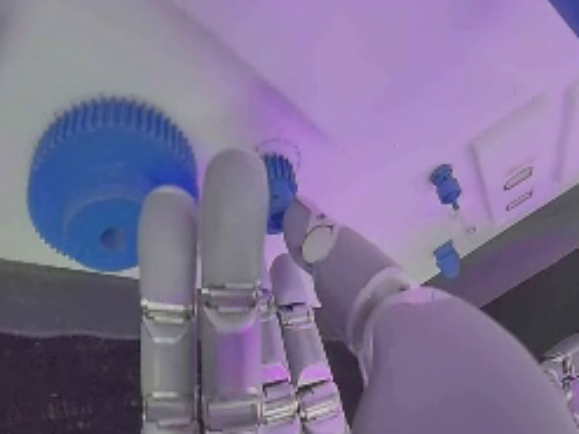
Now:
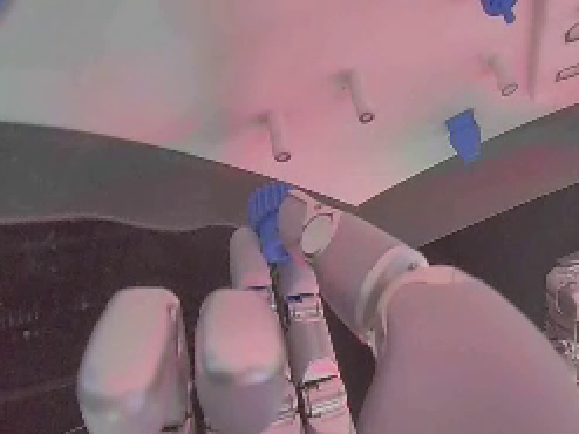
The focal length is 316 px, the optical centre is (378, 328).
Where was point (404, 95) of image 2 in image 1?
[399, 246]
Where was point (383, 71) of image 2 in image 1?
[384, 238]
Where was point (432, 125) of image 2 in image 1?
[423, 254]
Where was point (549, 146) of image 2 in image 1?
[521, 244]
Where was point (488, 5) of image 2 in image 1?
[443, 200]
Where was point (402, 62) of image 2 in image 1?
[395, 230]
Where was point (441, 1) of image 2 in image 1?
[416, 196]
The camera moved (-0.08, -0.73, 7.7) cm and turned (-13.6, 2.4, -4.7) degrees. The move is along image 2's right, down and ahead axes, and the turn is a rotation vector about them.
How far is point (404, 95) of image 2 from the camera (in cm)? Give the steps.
Match in image 1: (399, 246)
Lens distortion: too large to triangulate
Estimated depth ≈ 15.3 cm
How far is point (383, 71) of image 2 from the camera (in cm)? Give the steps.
Match in image 1: (384, 238)
Lens distortion: too large to triangulate
Estimated depth ≈ 12.9 cm
